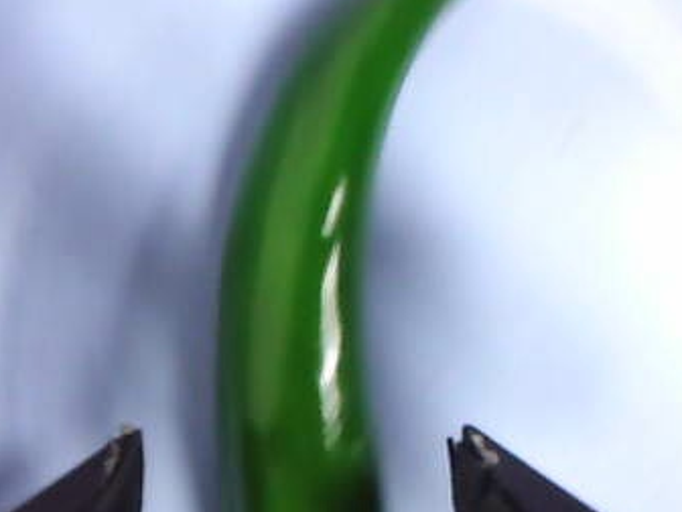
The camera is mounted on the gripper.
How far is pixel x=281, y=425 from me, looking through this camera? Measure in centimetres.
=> 16.6 cm.
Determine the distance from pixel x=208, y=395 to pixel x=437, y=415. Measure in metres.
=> 0.048 m.
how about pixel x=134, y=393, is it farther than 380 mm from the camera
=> No.
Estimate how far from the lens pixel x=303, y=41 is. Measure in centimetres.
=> 19.1 cm.
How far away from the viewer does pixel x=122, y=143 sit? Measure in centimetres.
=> 17.8 cm.
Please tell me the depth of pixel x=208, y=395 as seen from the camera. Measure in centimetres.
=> 19.2 cm.
